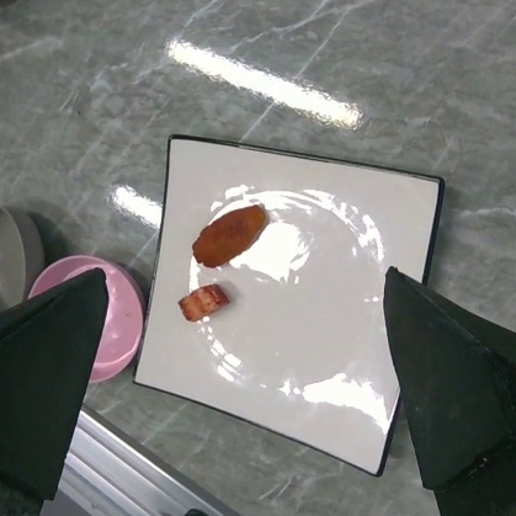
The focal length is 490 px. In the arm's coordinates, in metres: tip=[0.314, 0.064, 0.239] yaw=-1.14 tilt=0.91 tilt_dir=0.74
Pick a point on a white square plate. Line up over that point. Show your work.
White square plate: pixel (294, 360)
Spot straight below the gripper: (364, 240)
Offset right in the picture ≈ -0.053 m
Offset up in the picture ≈ -0.093 m
Picture right, in the arm's axes = (cos(yaw), sin(yaw)) = (cos(-1.14), sin(-1.14)) = (0.418, -0.909)
Picture up, in the arm's axes = (-sin(yaw), cos(yaw)) = (0.909, 0.418)
Move = offset right * picture right + offset up * picture up = -0.053 * (0.418, -0.909) + (-0.093) * (0.909, 0.418) = (-0.107, 0.009) m
Goal = tip + move = (0.314, 0.064) + (-0.107, 0.009) = (0.207, 0.073) m
Distance to move = sqrt((-0.107)^2 + 0.009^2) = 0.107 m
Lined up to begin with (within 0.02 m)? 0.107 >= 0.02, so no
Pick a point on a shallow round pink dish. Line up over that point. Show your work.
Shallow round pink dish: pixel (120, 341)
Spot straight below the gripper: (364, 240)
Offset right in the picture ≈ -0.220 m
Offset up in the picture ≈ -0.098 m
Picture right, in the arm's axes = (cos(yaw), sin(yaw)) = (cos(-1.14), sin(-1.14)) = (0.418, -0.909)
Picture up, in the arm's axes = (-sin(yaw), cos(yaw)) = (0.909, 0.418)
Move = offset right * picture right + offset up * picture up = -0.220 * (0.418, -0.909) + (-0.098) * (0.909, 0.418) = (-0.181, 0.159) m
Goal = tip + move = (0.314, 0.064) + (-0.181, 0.159) = (0.133, 0.223) m
Distance to move = sqrt((-0.181)^2 + 0.159^2) = 0.241 m
Lined up to begin with (within 0.02 m)? 0.241 >= 0.02, so no
